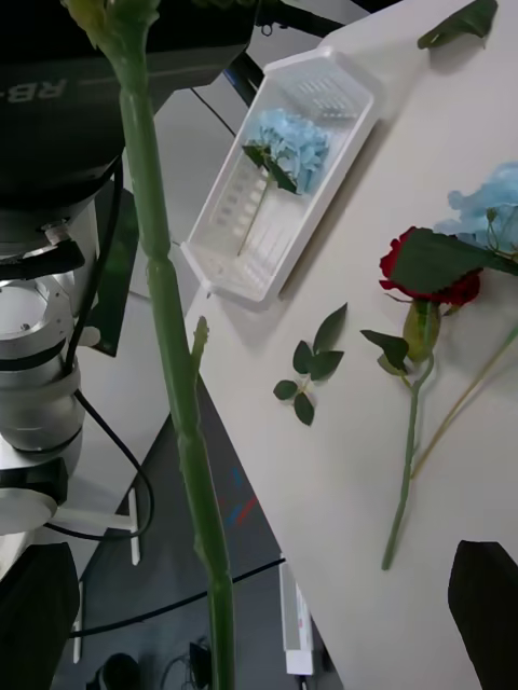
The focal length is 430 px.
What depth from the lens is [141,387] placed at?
9.128 ft

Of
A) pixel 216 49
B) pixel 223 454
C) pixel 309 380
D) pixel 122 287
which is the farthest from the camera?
pixel 223 454

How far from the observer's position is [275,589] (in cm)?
161.2

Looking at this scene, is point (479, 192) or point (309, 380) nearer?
point (479, 192)

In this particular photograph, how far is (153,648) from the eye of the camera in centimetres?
219.3

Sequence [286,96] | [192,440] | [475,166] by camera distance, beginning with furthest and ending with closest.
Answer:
[286,96] → [475,166] → [192,440]

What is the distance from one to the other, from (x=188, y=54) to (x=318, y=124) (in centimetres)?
71.8

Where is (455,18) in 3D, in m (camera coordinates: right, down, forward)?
(0.240, -0.390, 0.498)

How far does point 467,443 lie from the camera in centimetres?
34.7

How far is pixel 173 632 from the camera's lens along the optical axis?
2083 millimetres

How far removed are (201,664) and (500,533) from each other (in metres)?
1.953

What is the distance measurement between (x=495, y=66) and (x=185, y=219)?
6.410 feet

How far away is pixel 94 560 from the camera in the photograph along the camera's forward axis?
136.75 inches

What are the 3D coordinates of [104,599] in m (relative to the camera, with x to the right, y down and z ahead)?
(-1.080, 1.837, 3.036)

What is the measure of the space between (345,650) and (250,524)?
5.163 ft

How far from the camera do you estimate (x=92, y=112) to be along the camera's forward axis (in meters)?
0.114

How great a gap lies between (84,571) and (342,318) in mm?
3786

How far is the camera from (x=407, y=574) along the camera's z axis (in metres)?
0.356

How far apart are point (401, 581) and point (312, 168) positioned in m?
0.579

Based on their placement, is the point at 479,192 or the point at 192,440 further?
the point at 479,192

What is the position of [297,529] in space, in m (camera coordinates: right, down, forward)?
(0.050, 0.211, 0.485)

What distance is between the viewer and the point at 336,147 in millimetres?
669

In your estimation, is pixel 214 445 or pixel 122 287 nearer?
pixel 122 287
